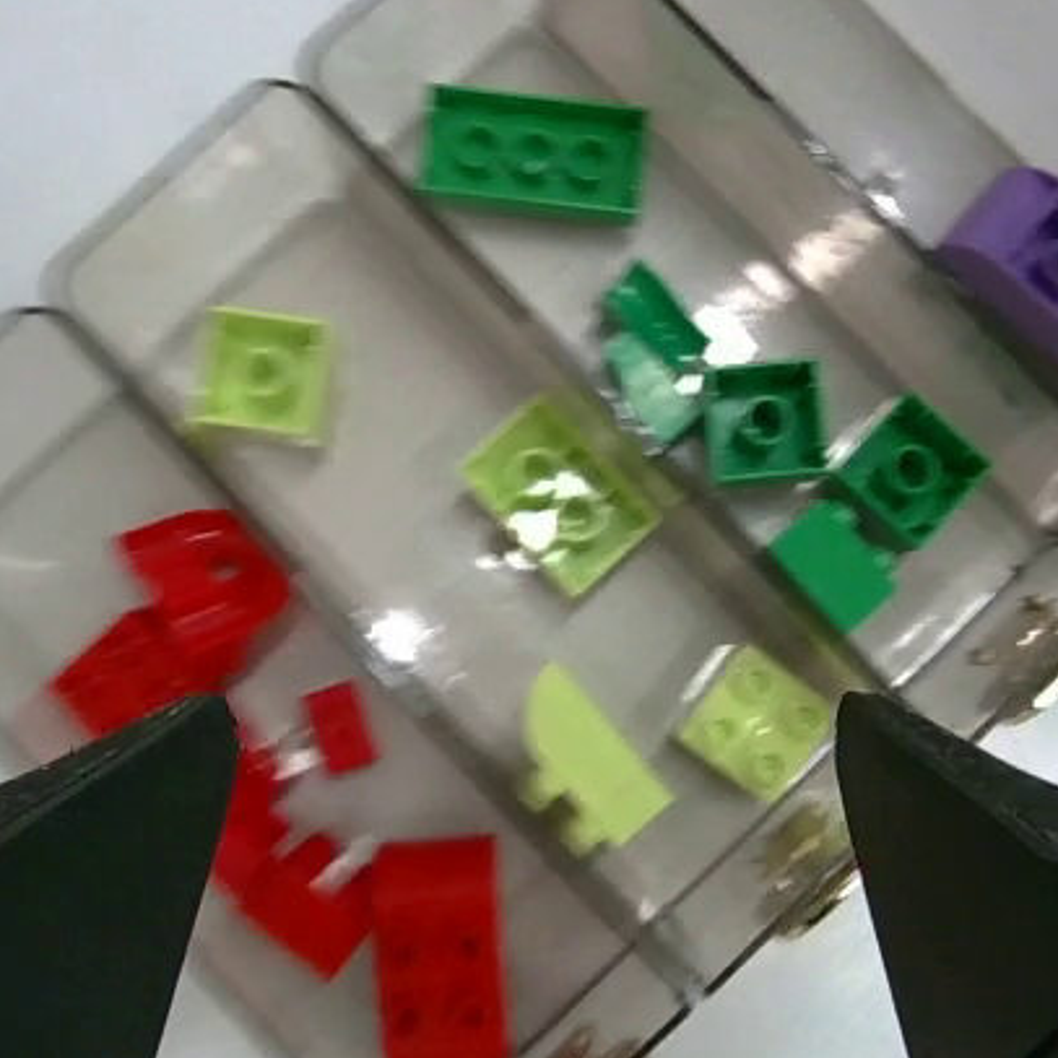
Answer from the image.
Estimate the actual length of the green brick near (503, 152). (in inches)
about 2.5 inches

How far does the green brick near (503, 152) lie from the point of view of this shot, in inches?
about 11.3 inches

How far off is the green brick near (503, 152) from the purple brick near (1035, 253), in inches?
about 6.0 inches

